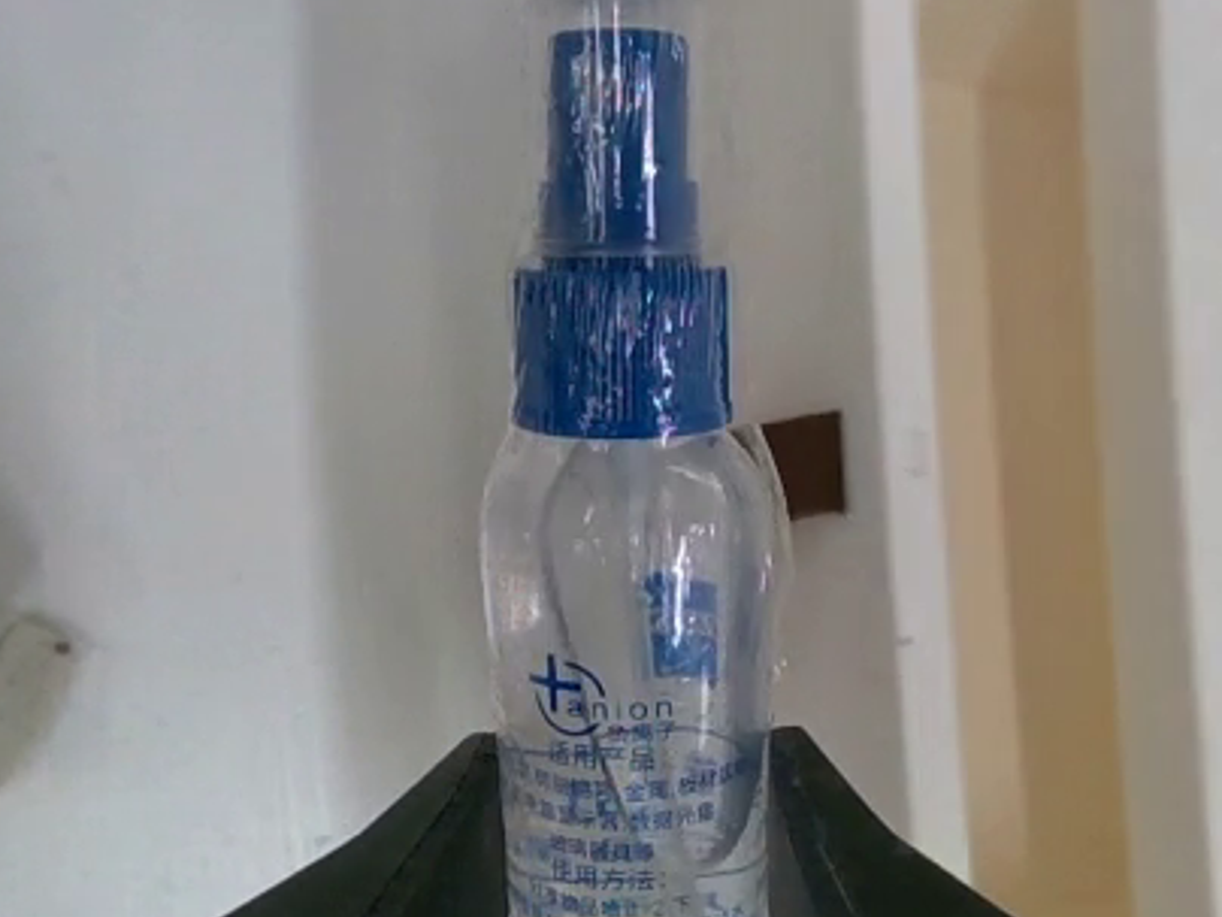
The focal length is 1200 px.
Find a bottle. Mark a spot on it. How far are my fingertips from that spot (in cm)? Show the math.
Where the fingertips would meet: at (641, 756), depth ≈ 14.9 cm
Bottle: at (633, 531), depth ≈ 11.9 cm
Forward = object depth - fingertip depth = 11.9 - 14.9 = -3.0 cm
Right of the fingertips ≈ 0.0 cm
Down from the fingertips ≈ -2.6 cm
Straight-line distance = √(forward² + right² + down²) = √((-3.0)² + 0.0² + (-2.6)²) = 4.0 cm
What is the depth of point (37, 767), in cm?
35.0
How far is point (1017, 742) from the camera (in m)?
0.280
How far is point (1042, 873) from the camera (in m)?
0.275
